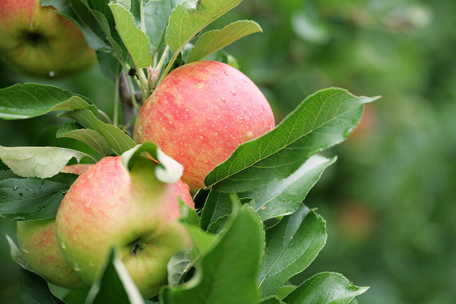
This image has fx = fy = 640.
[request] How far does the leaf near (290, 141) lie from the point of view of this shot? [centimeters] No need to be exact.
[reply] roughly 34 cm
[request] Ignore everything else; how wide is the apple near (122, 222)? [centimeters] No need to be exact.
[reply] roughly 7 cm
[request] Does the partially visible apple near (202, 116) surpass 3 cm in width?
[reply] yes
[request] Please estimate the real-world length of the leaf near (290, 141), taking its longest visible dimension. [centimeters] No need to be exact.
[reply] roughly 10 cm
